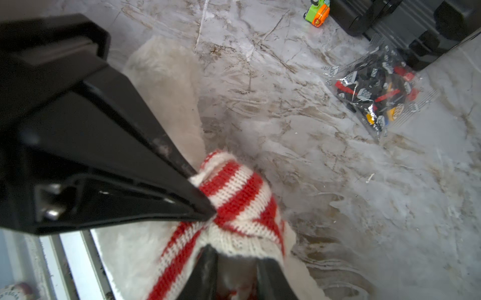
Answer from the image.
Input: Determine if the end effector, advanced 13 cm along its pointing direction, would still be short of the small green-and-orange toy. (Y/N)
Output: Y
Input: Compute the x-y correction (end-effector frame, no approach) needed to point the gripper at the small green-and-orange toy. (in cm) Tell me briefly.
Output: About 14.1 cm to the right and 14.9 cm up.
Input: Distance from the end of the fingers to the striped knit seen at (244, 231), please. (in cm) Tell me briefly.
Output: Around 2.1 cm, I'd say.
